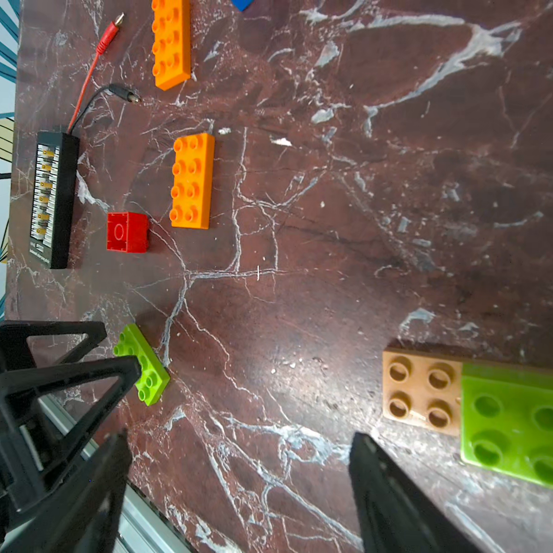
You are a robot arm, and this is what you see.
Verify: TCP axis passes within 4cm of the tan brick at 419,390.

No.

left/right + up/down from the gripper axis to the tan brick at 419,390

Right by 8.5cm / down by 2.3cm.

